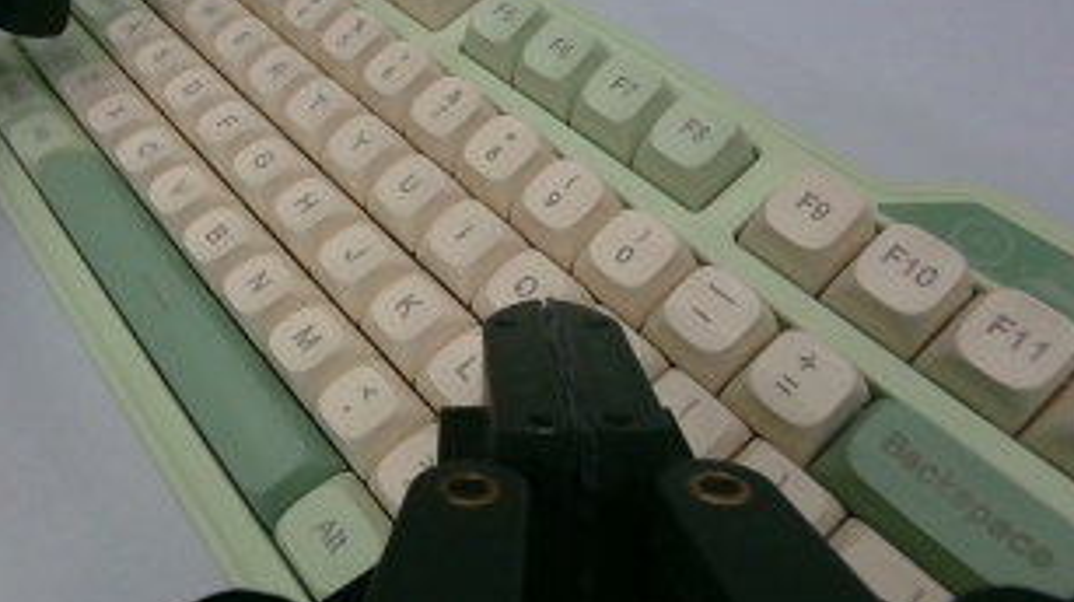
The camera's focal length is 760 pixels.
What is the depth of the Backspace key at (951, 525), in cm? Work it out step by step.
True size: about 1.8 cm
Endpoints: (921, 569), (992, 469)
Apparent size = sqrt((992 - 921)^2 + (569 - 469)^2) = 123 px
Distance = focal length * true size / apparent size = 760 * 1.8 / 123 = 11.1 cm
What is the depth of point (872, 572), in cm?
11.0
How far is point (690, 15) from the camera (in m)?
0.222
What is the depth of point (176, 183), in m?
0.180
